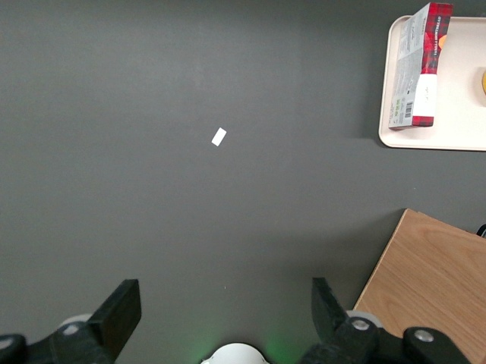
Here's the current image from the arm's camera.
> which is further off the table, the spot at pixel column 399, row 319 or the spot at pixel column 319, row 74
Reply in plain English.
The spot at pixel column 399, row 319 is higher.
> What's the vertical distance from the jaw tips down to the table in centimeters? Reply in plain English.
The drop is 50.0 centimetres.
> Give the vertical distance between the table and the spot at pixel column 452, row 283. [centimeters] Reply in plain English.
Its height is 20.9 centimetres.
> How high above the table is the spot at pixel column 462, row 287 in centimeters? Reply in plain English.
Its height is 22.7 centimetres.
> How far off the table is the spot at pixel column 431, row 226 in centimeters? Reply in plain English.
It's 10.6 centimetres up.
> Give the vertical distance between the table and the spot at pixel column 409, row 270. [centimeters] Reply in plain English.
Its height is 11.0 centimetres.
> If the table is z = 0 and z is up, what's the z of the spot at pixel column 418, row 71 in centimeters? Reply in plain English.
It's 9.5 centimetres up.
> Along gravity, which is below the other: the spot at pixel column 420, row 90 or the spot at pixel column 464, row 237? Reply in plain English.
The spot at pixel column 420, row 90 is lower.
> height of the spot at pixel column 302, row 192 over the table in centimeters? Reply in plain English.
It's 0.0 centimetres up.
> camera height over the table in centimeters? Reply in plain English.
It's 65.4 centimetres up.
